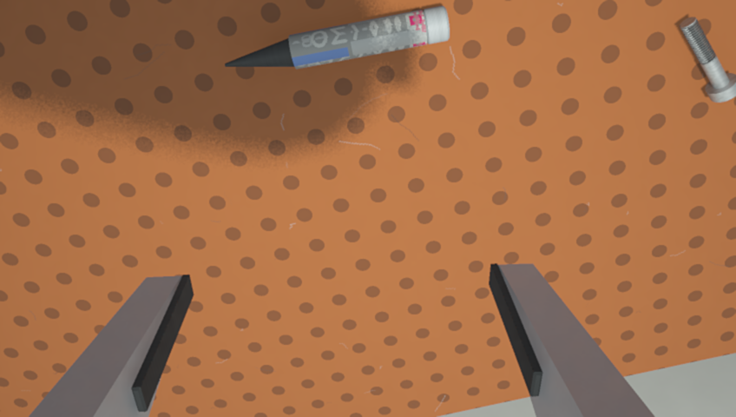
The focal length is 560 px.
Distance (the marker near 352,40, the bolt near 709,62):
18.0 centimeters.
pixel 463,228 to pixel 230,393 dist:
21.3 centimeters.
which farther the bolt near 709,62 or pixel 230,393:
Pixel 230,393.
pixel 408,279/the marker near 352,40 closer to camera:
The marker near 352,40.
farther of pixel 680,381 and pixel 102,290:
Pixel 680,381.
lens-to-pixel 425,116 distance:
30.3 centimeters.
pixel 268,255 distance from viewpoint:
34.8 centimeters.
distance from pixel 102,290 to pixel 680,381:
61.0 centimeters.
